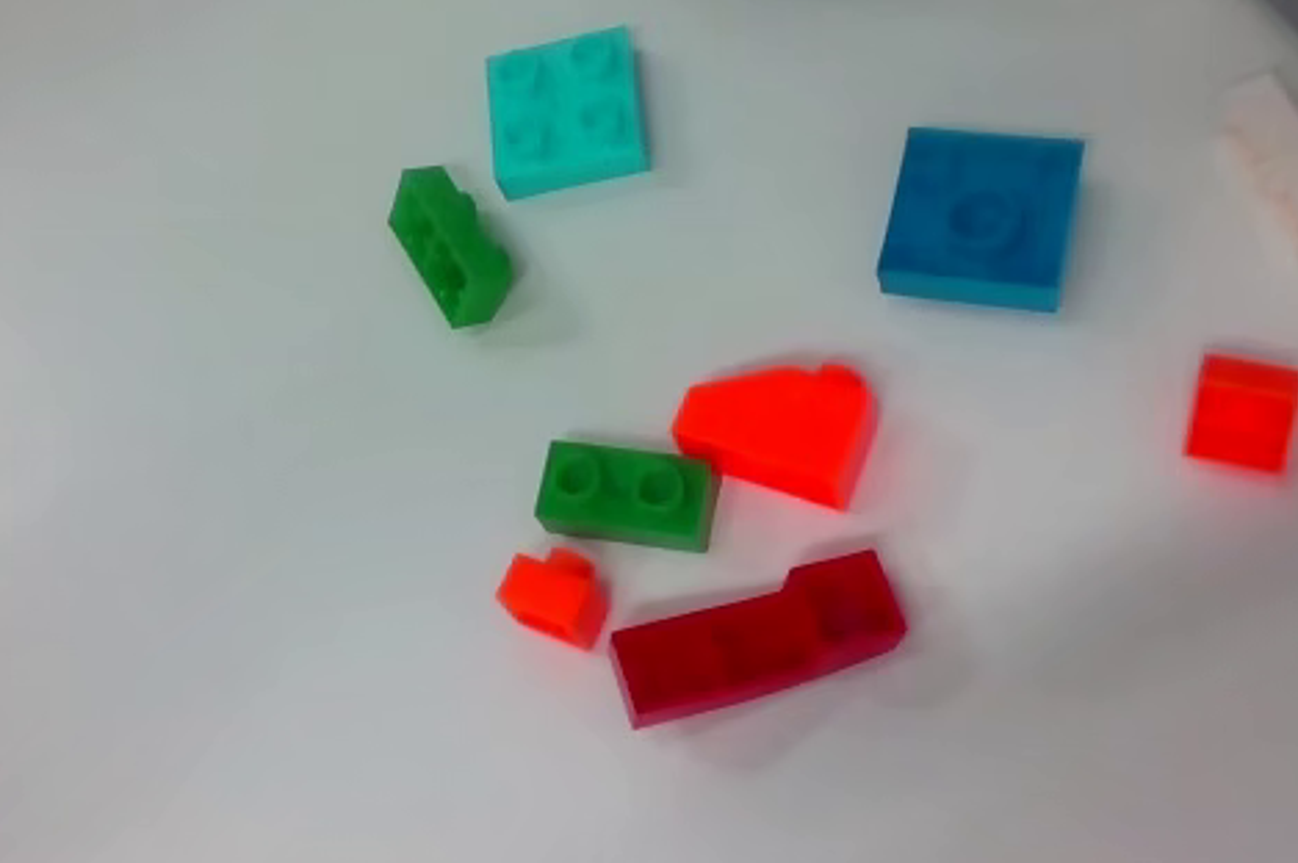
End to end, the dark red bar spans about 5.0 cm.
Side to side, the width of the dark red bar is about 1.7 cm.
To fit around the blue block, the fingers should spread 3.2 cm.
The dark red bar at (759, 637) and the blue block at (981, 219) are 8.8 cm apart.
